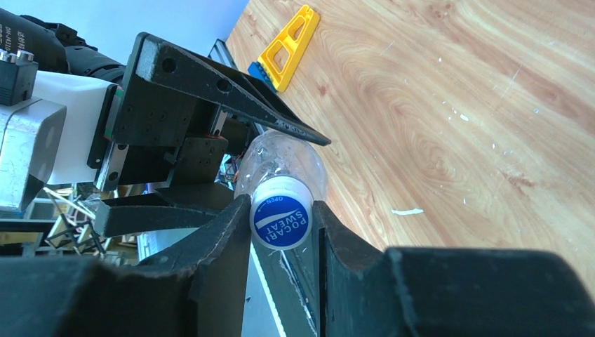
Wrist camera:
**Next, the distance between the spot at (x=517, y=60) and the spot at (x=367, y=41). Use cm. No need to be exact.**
approximately 17 cm

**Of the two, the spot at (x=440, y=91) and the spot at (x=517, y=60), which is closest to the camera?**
the spot at (x=517, y=60)

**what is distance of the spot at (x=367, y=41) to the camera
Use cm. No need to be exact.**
approximately 38 cm

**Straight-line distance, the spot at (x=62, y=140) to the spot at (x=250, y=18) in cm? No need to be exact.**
approximately 55 cm

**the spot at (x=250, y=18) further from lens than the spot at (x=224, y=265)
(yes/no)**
yes

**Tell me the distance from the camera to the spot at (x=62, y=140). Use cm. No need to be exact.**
approximately 15 cm

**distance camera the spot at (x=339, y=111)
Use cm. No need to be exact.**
approximately 40 cm

